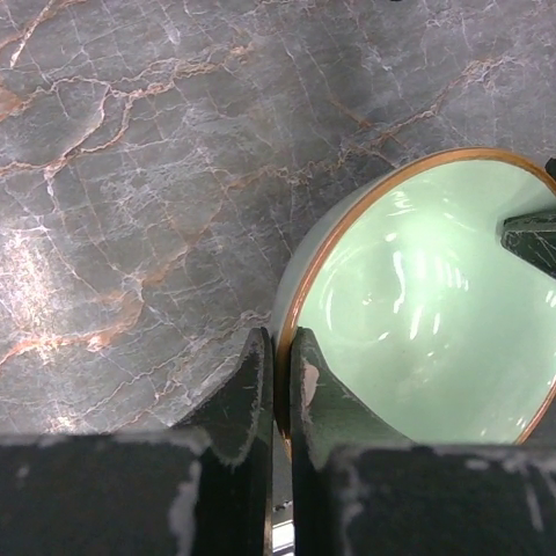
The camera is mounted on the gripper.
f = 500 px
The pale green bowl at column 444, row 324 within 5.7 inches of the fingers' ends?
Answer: Yes.
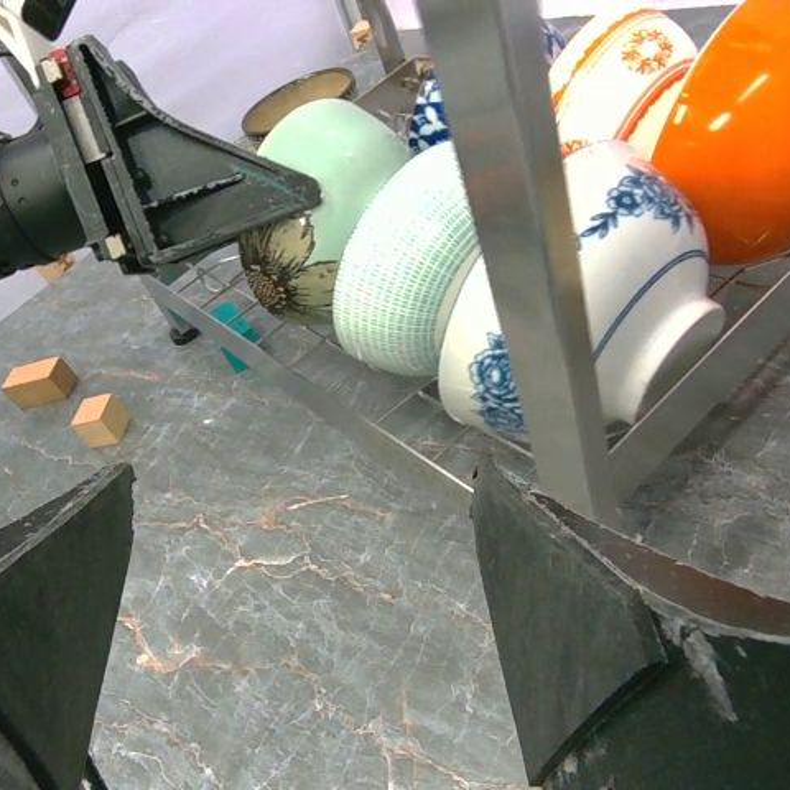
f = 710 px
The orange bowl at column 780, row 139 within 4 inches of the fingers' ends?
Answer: No.
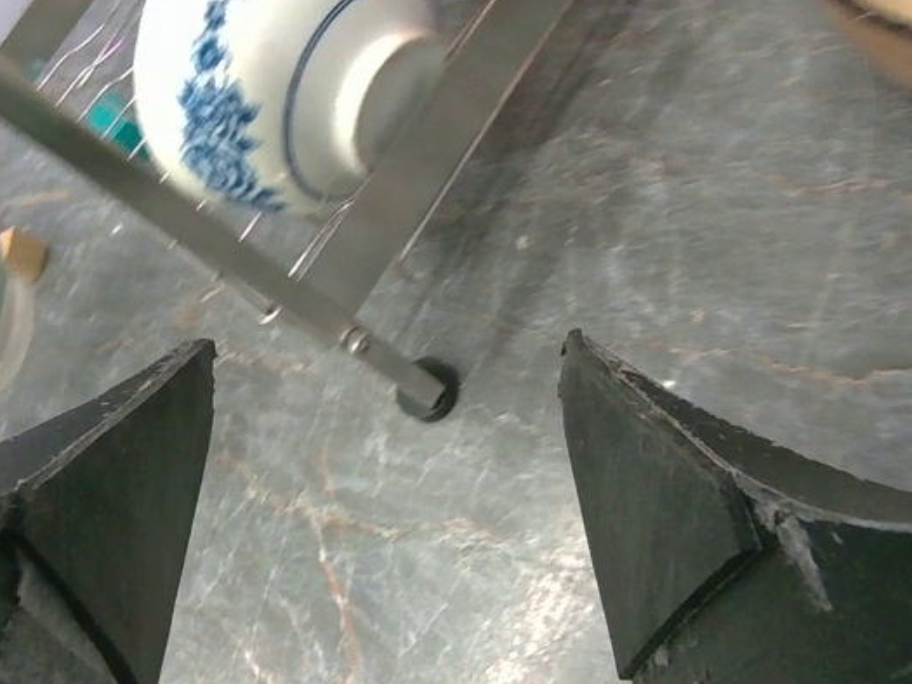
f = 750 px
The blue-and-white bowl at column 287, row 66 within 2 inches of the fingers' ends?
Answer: No.
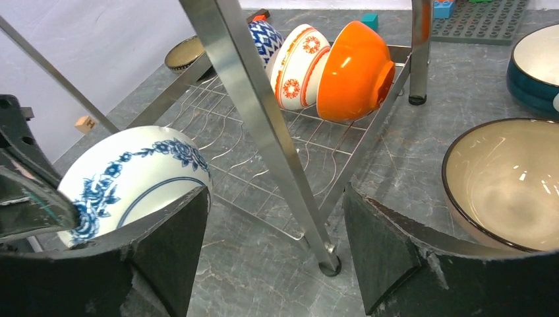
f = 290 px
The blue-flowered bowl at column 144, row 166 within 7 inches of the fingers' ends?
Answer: Yes.
